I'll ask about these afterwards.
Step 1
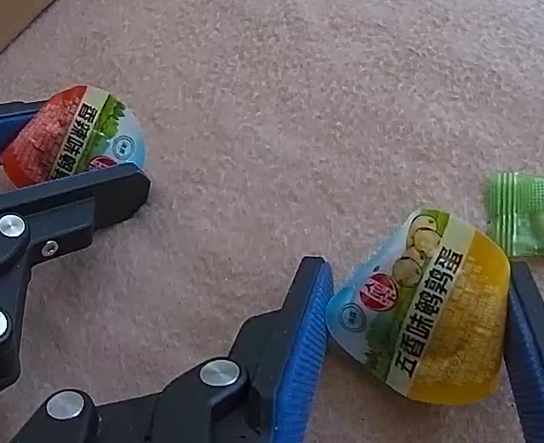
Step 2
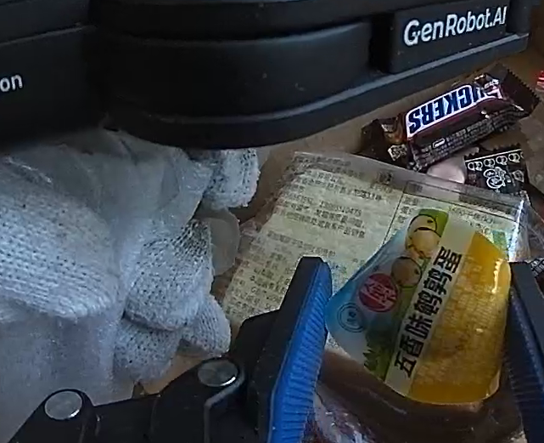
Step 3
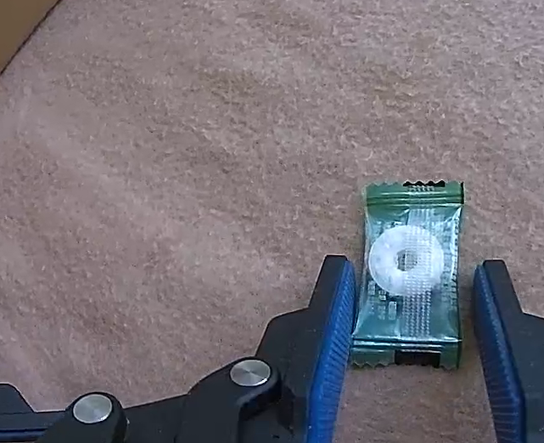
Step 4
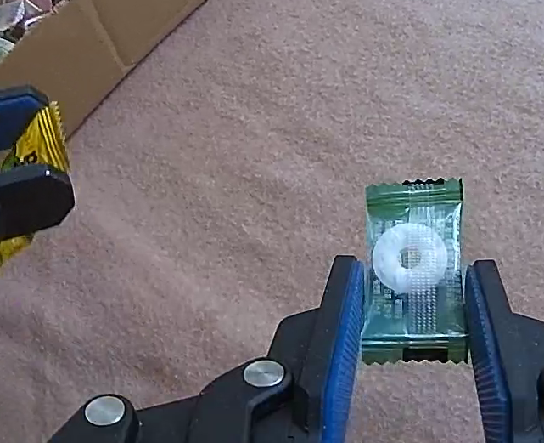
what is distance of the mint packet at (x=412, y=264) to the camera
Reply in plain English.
From the viewpoint of this photo, the mint packet at (x=412, y=264) is 4.7in away.

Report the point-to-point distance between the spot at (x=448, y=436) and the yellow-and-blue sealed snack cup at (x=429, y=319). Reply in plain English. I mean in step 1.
Taking depth into account, the spot at (x=448, y=436) and the yellow-and-blue sealed snack cup at (x=429, y=319) are 1.3in apart.

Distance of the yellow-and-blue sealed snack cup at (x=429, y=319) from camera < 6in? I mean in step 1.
Yes

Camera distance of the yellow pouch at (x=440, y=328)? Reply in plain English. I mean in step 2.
Looking through the camera, the yellow pouch at (x=440, y=328) is about 3.8in away.

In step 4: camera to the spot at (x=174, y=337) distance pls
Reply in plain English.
The spot at (x=174, y=337) is at a depth of 7.1in.

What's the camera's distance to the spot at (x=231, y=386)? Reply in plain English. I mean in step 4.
The spot at (x=231, y=386) appears at a camera distance of 3.2in.

